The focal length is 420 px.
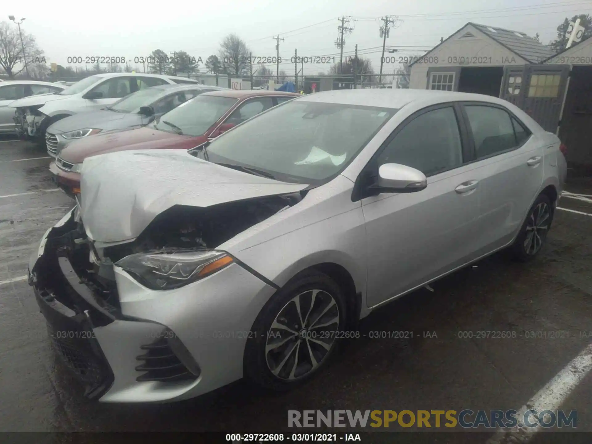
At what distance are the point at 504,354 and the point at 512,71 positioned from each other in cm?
1001

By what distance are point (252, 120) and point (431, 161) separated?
60.9 inches

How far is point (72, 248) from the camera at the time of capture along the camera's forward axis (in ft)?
8.29

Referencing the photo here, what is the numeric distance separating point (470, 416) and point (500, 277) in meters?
1.97

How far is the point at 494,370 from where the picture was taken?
106 inches

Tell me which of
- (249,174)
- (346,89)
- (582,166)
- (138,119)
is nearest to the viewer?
(249,174)

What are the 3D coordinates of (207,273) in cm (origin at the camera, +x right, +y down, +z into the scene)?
(-40, 24, 194)

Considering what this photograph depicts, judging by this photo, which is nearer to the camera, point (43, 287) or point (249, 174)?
point (43, 287)

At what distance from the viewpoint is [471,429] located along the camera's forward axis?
7.38 feet

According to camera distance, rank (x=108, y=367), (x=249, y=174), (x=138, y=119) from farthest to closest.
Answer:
(x=138, y=119), (x=249, y=174), (x=108, y=367)

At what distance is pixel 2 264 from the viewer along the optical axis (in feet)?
12.9

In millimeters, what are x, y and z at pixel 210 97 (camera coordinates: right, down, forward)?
(-1255, -1819, 6188)

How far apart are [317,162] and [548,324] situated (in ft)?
7.17

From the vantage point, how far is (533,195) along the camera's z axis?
3781 millimetres

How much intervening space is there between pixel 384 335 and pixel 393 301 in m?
0.26

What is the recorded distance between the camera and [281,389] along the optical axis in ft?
7.68

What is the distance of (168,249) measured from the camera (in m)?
2.15

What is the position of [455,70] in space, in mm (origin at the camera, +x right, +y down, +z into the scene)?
(5119, -4872, 13578)

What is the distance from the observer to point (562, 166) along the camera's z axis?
419 cm

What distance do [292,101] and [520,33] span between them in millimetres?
16922

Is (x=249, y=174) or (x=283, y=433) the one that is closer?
(x=283, y=433)

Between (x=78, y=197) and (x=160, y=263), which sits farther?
(x=78, y=197)

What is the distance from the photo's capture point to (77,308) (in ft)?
6.73
